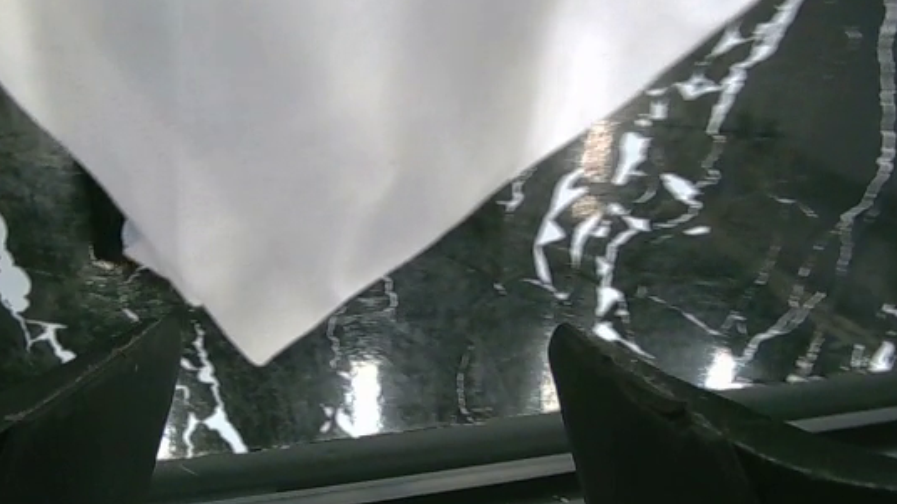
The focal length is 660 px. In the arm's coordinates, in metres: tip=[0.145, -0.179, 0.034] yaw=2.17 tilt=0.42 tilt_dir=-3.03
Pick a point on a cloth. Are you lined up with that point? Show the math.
Cloth: pixel (300, 54)
Spot straight below the gripper: (345, 286)
Error right in the picture ≈ -0.009 m
Error up in the picture ≈ 0.059 m
Picture right, in the arm's axes = (cos(yaw), sin(yaw)) = (cos(2.17), sin(2.17)) = (-0.564, 0.826)
Picture up, in the arm's axes = (-sin(yaw), cos(yaw)) = (-0.826, -0.564)
Move = error right × picture right + error up × picture up = -0.009 × (-0.564, 0.826) + 0.059 × (-0.826, -0.564) = (-0.044, -0.041) m
New position = tip + move = (0.145, -0.179) + (-0.044, -0.041) = (0.101, -0.220) m
Length of the move = √((-0.044)² + (-0.041)²) = 0.060 m
Lined up (within 0.02 m)? 0.060 ≥ 0.02, so no
